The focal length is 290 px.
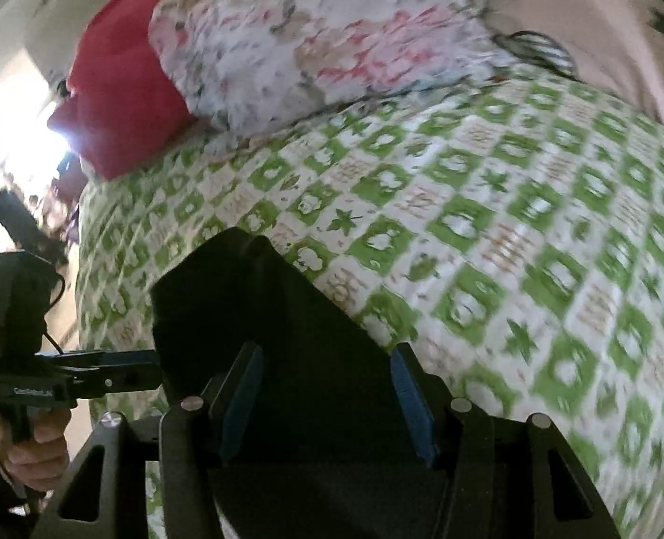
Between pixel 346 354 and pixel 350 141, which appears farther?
pixel 350 141

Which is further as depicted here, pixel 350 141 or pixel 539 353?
pixel 350 141

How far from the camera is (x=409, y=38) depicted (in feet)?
0.771

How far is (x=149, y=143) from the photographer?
33.8cm

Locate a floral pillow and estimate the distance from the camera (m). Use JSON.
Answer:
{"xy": [309, 44], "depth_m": 0.251}

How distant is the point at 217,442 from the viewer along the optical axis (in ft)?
0.208

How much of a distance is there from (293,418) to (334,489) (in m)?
0.046

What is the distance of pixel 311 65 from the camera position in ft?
0.866

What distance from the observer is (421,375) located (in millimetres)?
91

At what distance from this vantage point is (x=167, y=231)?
0.310m

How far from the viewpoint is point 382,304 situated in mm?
185

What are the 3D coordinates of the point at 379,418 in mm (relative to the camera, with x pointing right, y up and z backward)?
(25, -77, -134)

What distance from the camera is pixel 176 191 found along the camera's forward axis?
1.130ft

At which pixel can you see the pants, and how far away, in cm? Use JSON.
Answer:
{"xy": [281, 340], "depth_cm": 16.5}

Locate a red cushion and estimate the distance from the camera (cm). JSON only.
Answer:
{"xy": [117, 91], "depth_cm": 25.5}

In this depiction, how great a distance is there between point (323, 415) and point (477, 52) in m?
0.380

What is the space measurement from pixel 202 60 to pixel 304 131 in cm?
17.8

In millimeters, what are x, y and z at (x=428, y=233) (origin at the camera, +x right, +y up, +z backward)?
(69, 26, -199)

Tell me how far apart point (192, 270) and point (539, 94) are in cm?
37.7

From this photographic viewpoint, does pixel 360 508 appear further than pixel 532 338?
No
